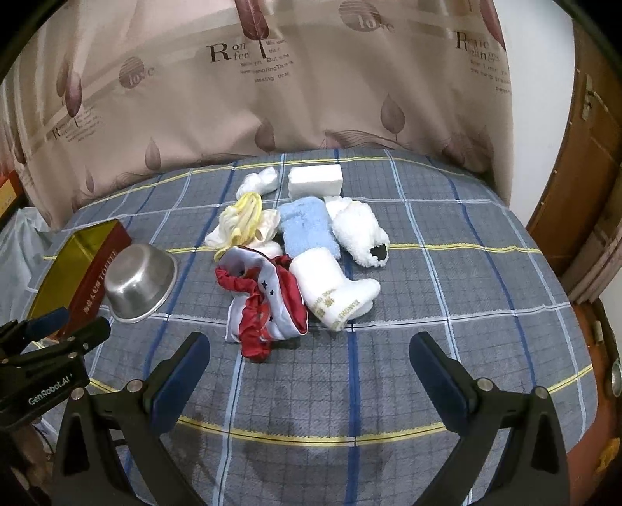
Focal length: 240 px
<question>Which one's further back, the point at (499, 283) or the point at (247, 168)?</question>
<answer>I'd go with the point at (247, 168).</answer>
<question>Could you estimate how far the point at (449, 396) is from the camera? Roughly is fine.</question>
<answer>0.07 m, roughly.</answer>
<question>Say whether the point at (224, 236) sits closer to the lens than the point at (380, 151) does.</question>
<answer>Yes.</answer>
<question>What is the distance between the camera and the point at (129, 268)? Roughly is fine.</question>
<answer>It's roughly 0.24 m from the lens.</answer>
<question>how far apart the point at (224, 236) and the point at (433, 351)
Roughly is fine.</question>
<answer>Roughly 0.23 m.</answer>
